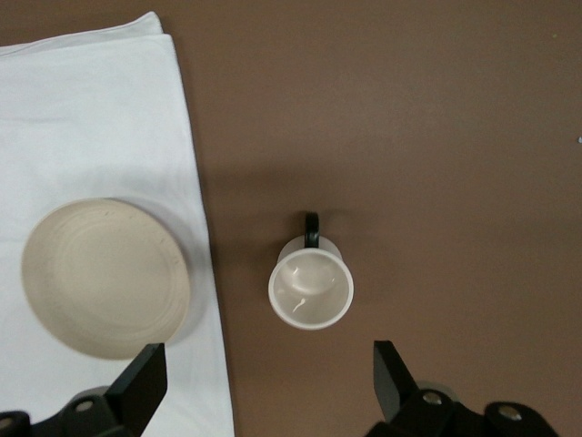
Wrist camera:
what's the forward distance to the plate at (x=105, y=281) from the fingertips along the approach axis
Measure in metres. 0.309 m
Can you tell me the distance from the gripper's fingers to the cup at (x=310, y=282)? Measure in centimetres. 30.7 cm
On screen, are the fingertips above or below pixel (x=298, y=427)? above
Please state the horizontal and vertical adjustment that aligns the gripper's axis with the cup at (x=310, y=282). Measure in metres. 0.037 m right; 0.059 m down
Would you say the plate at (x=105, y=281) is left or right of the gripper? left
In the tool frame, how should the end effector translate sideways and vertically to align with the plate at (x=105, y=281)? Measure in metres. 0.241 m left; 0.060 m down
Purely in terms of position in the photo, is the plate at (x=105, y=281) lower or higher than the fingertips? higher
